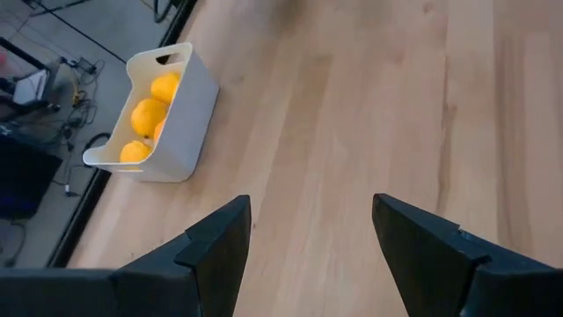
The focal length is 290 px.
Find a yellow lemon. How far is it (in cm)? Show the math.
Position in the image: (149, 113)
Opposite edges: (137, 132), (158, 100)
Size in pixels = √((158 − 137)² + (132 − 100)²) = 38 px
Actual size ≈ 6.0 cm
Distance = focal length × actual size ÷ size in pixels = 290 × 6.0 ÷ 38 = 45.8 cm
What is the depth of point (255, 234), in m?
0.331
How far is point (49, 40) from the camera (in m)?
3.228
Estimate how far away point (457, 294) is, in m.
0.060
